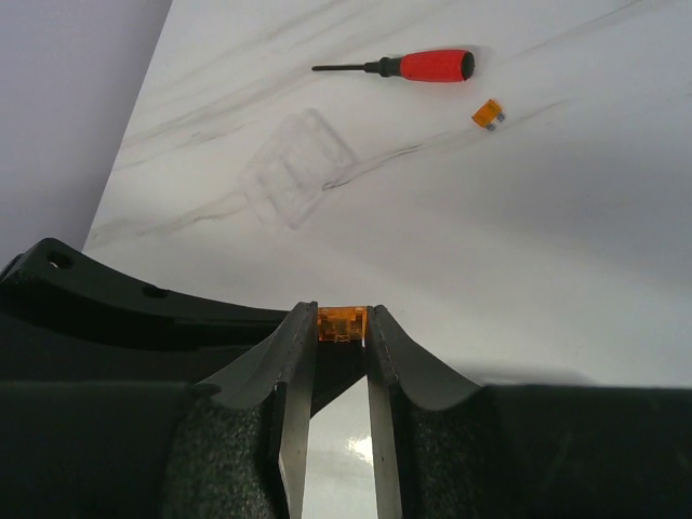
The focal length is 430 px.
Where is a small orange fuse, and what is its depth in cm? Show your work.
Position in the image: (340, 324)
Endpoints: (341, 308), (342, 341)
Size in pixels = √((342 − 341)² + (341 − 308)²) = 33 px
Real size ≈ 1.2 cm
Depth = focal length × real size ÷ size in pixels = 430 × 1.2 ÷ 33 = 15.6 cm
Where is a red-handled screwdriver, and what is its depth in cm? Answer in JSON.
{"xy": [450, 65], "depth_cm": 30.7}
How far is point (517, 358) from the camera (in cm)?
26.9
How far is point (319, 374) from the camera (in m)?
0.148
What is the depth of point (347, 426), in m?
0.325
